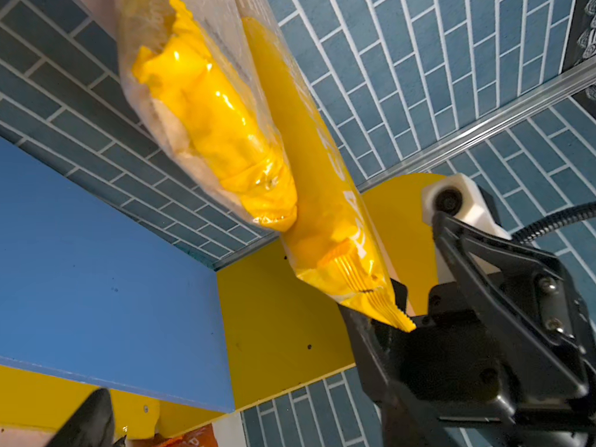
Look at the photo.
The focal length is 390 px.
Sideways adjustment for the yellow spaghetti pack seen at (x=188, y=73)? 1.3 cm left
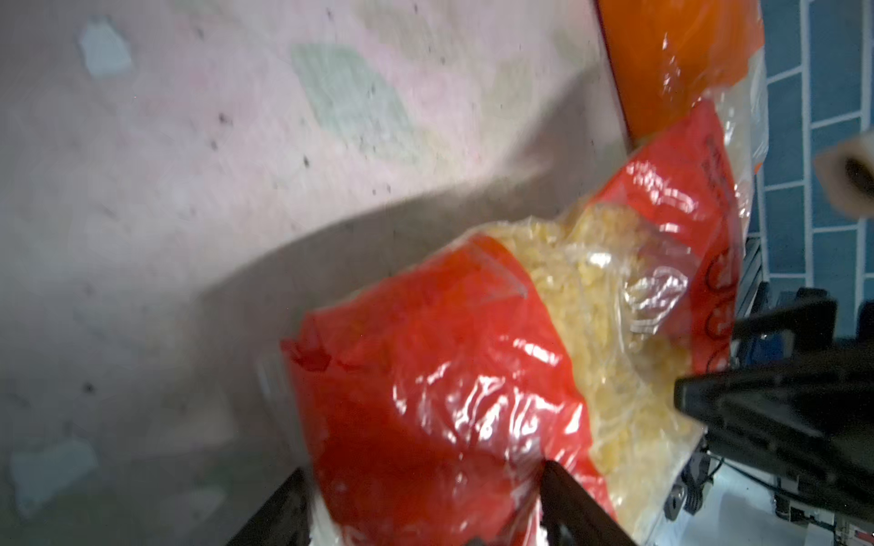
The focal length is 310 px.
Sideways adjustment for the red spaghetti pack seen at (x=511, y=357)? 2.3 cm right
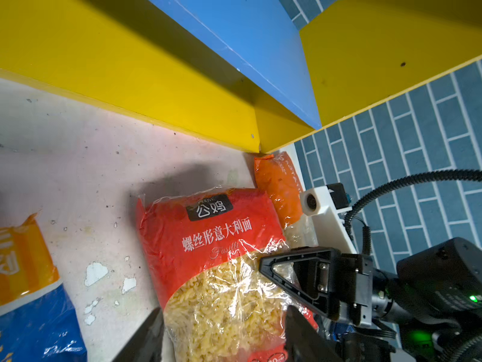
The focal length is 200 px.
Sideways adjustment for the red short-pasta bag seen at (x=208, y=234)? 1.3 cm left
